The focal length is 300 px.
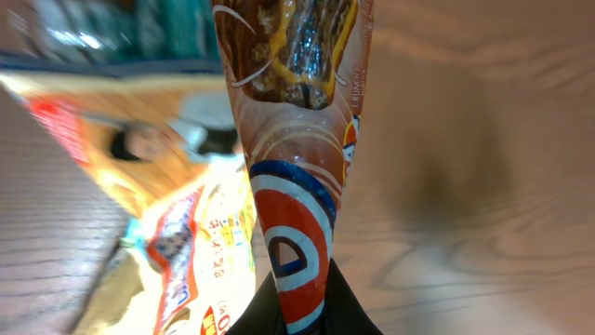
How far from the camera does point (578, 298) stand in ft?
1.661

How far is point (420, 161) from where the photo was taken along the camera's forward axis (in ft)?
0.932

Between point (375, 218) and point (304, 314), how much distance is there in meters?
0.232

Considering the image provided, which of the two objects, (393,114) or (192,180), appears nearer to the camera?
(192,180)

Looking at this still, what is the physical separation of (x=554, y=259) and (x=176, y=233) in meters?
0.532

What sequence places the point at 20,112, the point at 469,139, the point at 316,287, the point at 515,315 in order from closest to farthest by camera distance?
the point at 316,287 → the point at 20,112 → the point at 469,139 → the point at 515,315

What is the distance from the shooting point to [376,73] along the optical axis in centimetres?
24.0

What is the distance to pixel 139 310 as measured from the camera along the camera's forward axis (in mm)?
141

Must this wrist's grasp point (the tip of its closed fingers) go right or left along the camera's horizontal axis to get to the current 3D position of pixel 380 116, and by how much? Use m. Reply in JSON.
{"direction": "right", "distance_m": 0.069}

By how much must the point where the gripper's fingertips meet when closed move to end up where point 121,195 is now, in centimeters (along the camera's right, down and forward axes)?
(-7.2, -2.2, 2.8)

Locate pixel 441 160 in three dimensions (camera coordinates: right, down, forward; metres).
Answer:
(0.138, -0.007, 0.294)

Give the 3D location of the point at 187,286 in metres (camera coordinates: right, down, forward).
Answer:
(-0.069, 0.073, 0.185)

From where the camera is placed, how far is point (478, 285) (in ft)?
1.235

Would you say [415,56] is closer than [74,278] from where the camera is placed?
No

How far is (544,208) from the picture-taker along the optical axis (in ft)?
1.292

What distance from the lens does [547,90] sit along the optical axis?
1.095ft

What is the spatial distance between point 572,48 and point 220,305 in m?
0.443

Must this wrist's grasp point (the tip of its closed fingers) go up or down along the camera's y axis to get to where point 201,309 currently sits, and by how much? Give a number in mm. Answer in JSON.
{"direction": "down", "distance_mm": 58}

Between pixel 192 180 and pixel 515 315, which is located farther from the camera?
pixel 515 315

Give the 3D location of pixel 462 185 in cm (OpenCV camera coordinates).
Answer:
(17.2, 1.9, 31.7)

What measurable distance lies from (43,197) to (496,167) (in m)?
0.401

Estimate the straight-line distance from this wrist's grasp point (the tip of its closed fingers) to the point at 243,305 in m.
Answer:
0.150

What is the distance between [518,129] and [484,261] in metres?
0.162

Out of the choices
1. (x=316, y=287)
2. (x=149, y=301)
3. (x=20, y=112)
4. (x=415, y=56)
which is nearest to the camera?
(x=316, y=287)

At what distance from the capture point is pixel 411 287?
327mm

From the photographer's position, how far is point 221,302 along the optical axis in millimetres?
208

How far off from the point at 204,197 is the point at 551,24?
382mm
